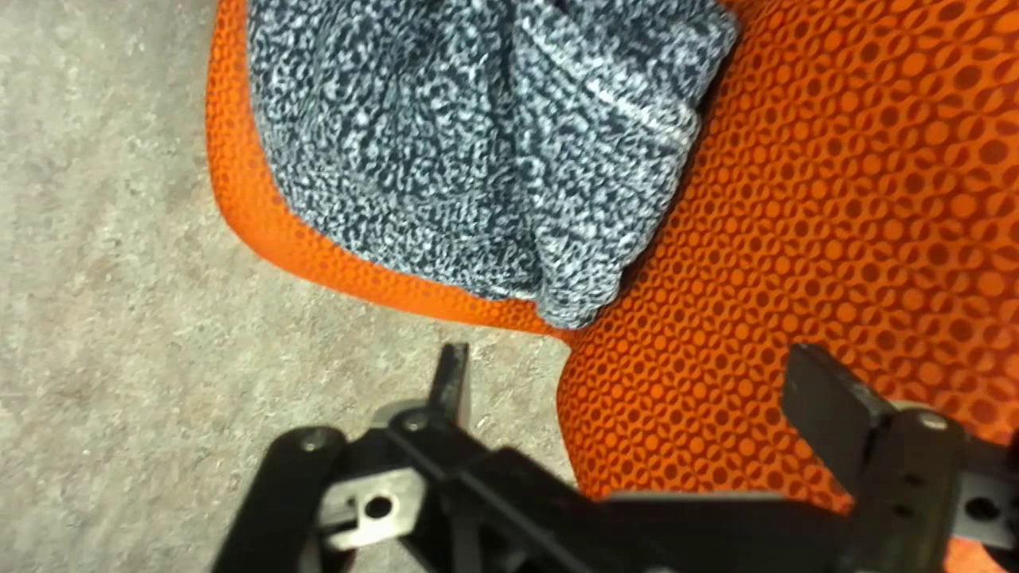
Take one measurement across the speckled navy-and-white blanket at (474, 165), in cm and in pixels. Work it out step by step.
Real size ≈ 40.3 cm
Edges: (267, 165), (685, 165)
Size in the image = 685 − 267 = 418 px
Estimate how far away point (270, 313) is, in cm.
133.6
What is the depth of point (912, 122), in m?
0.328
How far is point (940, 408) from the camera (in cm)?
32.7
